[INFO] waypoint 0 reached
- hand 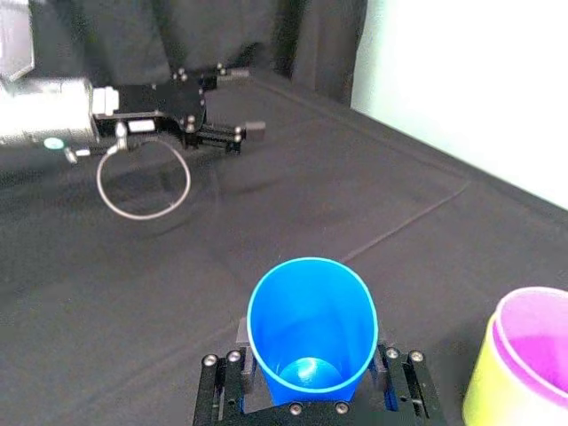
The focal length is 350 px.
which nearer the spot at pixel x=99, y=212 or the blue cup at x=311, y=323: blue cup at x=311, y=323
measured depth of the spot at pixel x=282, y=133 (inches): 21.2
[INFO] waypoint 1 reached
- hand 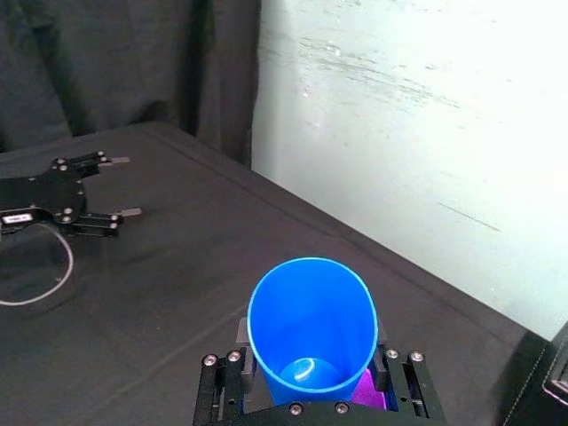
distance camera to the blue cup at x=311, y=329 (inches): 7.7
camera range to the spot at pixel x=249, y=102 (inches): 32.5
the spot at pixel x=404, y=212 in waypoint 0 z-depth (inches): 15.2
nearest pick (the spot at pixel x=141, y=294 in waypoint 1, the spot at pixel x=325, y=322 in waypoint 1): spot at pixel x=325, y=322 in waypoint 1
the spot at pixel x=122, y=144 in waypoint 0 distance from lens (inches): 11.7
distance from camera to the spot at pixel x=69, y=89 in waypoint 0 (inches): 11.3
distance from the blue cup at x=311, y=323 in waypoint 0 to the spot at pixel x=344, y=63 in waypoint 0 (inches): 28.3
